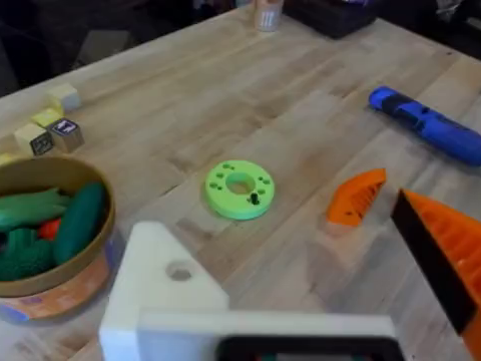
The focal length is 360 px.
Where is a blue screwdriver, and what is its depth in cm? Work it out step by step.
Position in the image: (462, 143)
Edge pixels: (429, 143), (443, 115)
Span in the image = sqrt((443 - 429)**2 + (143 - 115)**2) = 31 px
Actual span ~ 4.7 cm
Depth = focal length * actual span / span in the image = 360 * 4.7 / 31 = 54.6 cm
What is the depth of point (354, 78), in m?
0.713
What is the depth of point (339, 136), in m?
0.587
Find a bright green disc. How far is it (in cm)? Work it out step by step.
Position in the image: (239, 184)
Edge pixels: (204, 190), (274, 190)
Span in the image = 274 - 204 = 70 px
Actual span ~ 8.9 cm
Depth = focal length * actual span / span in the image = 360 * 8.9 / 70 = 45.8 cm
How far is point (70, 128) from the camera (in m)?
0.498
